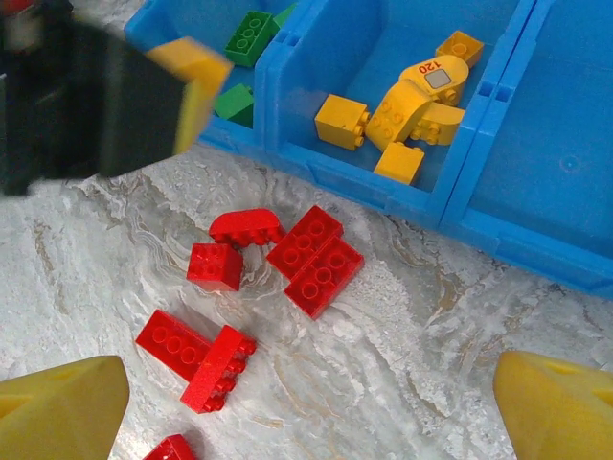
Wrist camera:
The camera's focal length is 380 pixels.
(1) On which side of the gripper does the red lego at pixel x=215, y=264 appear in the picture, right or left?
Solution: left
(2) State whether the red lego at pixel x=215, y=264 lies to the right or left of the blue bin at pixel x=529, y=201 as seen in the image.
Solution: left
